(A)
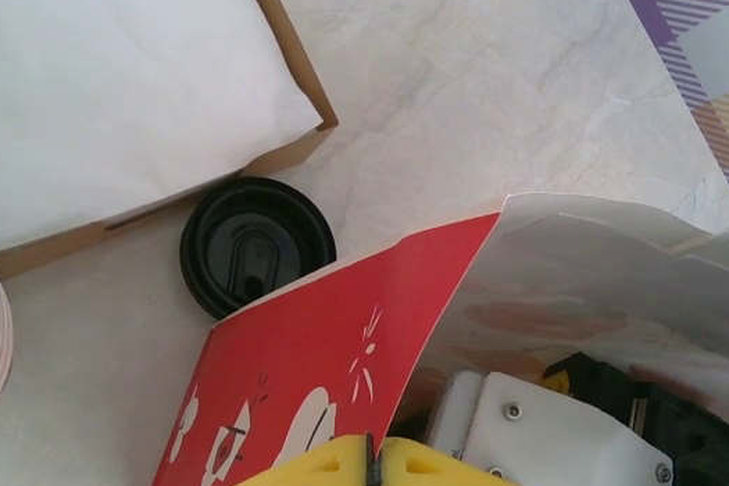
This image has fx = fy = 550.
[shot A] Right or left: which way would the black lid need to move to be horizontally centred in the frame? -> Right.
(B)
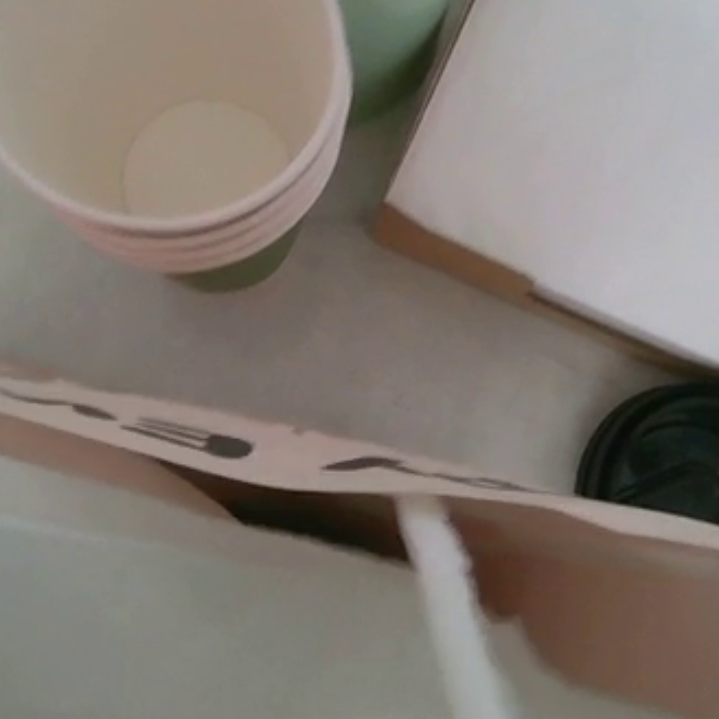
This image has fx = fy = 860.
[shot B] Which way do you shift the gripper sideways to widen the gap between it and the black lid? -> Left.
